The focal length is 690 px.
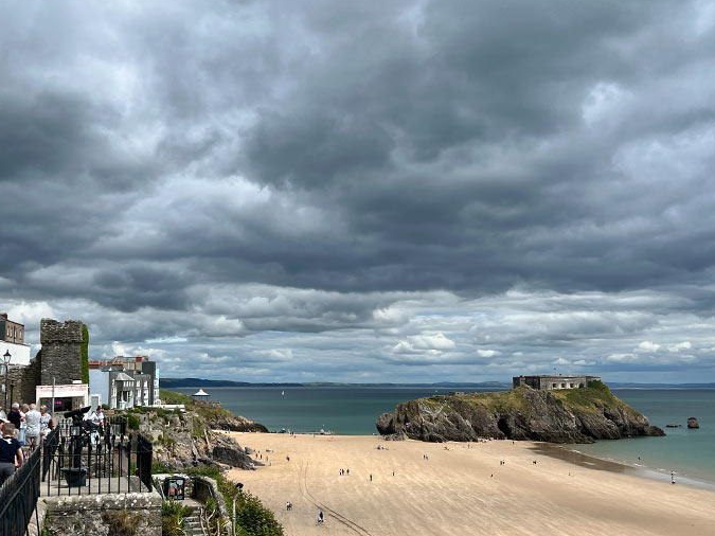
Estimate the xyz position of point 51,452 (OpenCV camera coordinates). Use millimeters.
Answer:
(-6011, 3640, 12943)

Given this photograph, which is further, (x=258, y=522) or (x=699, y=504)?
(x=699, y=504)

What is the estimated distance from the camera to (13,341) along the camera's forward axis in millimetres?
66225

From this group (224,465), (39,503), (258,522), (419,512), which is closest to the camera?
(39,503)

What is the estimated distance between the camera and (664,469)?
7118 centimetres

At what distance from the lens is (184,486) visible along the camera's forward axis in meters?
26.3

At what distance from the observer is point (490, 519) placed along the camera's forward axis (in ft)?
135

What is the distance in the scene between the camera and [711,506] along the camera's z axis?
49123 millimetres

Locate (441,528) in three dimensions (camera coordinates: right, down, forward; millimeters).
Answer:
(4401, 14072, 38036)

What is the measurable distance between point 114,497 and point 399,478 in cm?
4957

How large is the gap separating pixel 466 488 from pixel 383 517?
1419cm

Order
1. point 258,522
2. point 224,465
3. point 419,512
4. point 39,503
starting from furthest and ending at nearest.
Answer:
point 224,465
point 419,512
point 258,522
point 39,503

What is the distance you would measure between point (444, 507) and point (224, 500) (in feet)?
75.9

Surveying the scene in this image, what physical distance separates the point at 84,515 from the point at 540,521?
35.3 meters

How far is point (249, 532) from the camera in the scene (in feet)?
83.0

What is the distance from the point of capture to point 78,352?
3509 centimetres

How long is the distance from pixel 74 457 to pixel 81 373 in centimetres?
2266

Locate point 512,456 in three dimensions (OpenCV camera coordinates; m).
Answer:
(17.22, 21.37, 80.88)

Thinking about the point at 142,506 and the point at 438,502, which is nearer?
the point at 142,506

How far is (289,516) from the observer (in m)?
39.8

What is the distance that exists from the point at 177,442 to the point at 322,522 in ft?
58.5

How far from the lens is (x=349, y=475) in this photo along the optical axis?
5955 centimetres
